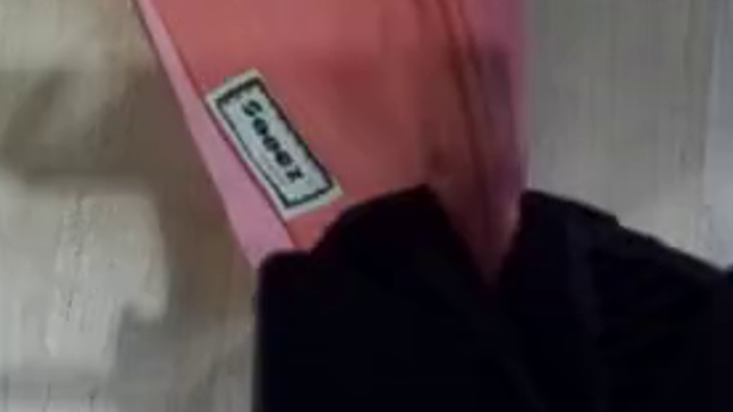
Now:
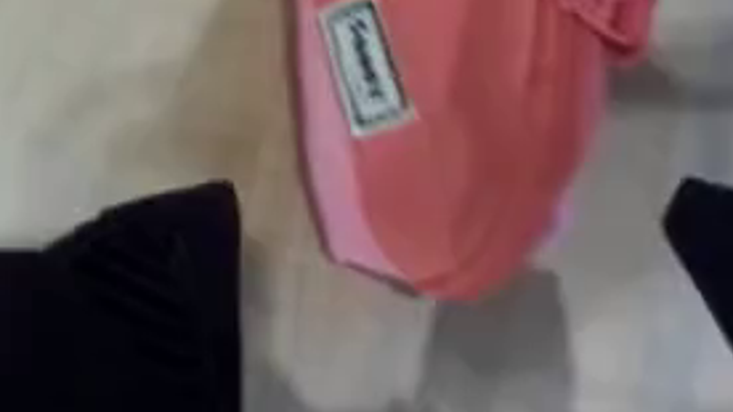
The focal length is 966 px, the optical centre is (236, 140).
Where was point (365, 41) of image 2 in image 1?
moved
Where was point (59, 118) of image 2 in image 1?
[12, 221]
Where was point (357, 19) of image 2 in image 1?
moved
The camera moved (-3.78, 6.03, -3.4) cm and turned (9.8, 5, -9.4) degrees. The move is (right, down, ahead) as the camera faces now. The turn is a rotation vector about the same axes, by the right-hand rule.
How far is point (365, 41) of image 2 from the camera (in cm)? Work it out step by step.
Match in image 1: it moved, so can't triangulate
Depth: about 25.8 cm
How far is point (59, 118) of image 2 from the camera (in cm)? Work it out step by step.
Match in image 1: (12, 221)
Lens distortion: small
Without the rotation = (12, 221) rotated by (-9.8, -5, 9.4) degrees = (-111, 348)
Shift in y = 348 - 118 = 230 px
Pixels from centre = 348 - 140 = 208 px
Depth = (focal length * move down - pixels from centre * move ahead) / shift = (966 * 6.03 - 208 * (-3.4)) / 230 = (5824.98 - (-707.2)) / 230 = 6532.18 / 230 = 28.4 cm
